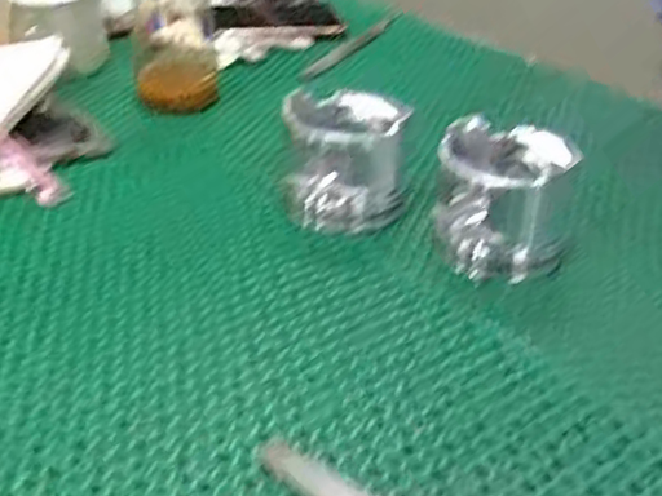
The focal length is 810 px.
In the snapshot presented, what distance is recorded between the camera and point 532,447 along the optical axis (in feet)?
1.36

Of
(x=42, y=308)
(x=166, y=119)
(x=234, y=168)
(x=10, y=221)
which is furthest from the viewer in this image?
(x=166, y=119)

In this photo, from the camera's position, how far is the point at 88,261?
1.797ft

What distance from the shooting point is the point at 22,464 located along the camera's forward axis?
0.40m

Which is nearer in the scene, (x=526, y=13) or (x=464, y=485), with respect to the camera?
(x=464, y=485)

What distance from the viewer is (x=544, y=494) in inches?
15.37

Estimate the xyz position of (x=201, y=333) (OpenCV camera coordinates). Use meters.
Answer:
(-0.078, 0.051, 0.484)

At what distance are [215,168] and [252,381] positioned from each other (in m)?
0.27

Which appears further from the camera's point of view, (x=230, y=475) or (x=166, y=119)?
(x=166, y=119)

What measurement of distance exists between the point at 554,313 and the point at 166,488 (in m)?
0.26

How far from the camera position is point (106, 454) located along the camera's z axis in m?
0.40

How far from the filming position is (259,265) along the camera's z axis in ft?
1.78

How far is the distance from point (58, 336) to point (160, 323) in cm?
6.0

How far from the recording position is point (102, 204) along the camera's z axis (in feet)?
2.00

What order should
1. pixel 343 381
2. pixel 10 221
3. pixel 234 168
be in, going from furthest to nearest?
pixel 234 168 > pixel 10 221 > pixel 343 381

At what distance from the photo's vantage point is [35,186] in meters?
0.61

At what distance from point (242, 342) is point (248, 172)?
21.6 cm

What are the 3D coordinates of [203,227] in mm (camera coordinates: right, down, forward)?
(-92, -15, 588)

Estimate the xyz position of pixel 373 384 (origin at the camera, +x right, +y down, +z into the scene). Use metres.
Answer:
(0.023, 0.075, 0.450)

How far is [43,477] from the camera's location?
0.39 meters

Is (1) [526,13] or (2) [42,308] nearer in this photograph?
(2) [42,308]

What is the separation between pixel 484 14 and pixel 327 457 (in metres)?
1.70

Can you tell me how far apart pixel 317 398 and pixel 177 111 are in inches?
16.11
